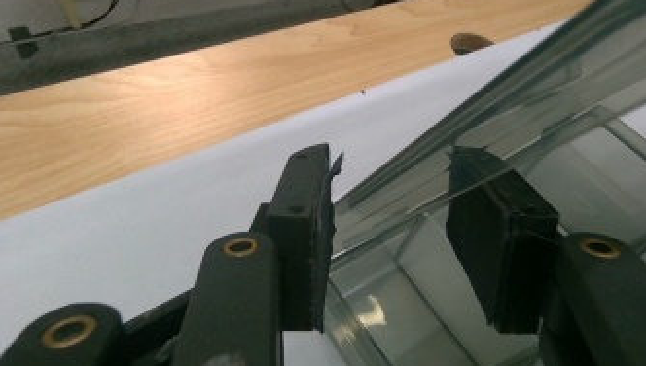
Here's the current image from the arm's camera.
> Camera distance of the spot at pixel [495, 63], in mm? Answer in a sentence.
The depth of the spot at pixel [495, 63] is 312 mm.
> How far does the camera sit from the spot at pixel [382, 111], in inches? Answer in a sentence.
From where the picture was taken, the spot at pixel [382, 111] is about 10.2 in away.
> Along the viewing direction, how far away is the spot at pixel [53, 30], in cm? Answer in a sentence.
Seen from the camera, the spot at pixel [53, 30] lies at a depth of 129.5 cm.
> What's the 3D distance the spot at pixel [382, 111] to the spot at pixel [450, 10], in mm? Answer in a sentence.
As the crow flies, the spot at pixel [382, 111] to the spot at pixel [450, 10] is 196 mm.
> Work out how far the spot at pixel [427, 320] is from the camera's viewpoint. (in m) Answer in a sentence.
The z-distance from the camera to the spot at pixel [427, 320] is 0.182 m.
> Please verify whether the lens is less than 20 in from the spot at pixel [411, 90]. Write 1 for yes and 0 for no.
1
